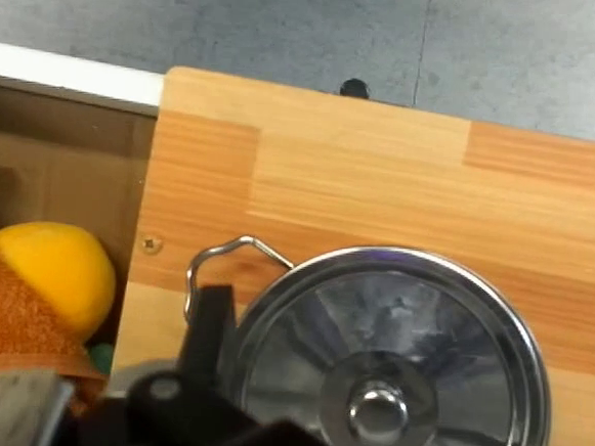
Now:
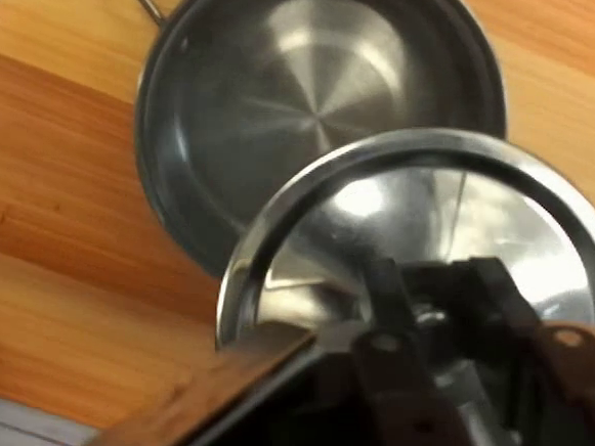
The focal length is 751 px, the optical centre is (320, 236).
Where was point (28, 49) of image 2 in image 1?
hidden
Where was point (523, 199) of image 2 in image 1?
out of view
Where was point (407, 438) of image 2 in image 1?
on the gripper
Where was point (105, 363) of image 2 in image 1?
out of view
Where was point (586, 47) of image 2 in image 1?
out of view
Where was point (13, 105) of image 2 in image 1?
out of view
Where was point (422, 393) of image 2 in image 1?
on the gripper
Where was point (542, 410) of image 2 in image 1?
on the gripper
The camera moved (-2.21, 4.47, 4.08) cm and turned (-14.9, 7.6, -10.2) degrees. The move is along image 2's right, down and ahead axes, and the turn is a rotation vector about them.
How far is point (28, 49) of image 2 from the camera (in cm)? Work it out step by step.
Same point in image 1: hidden, so can't triangulate
Depth by eye ~ 22.8 cm
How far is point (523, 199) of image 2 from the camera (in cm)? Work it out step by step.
Same point in image 1: out of view, so can't triangulate
Depth by eye ~ 17.9 cm
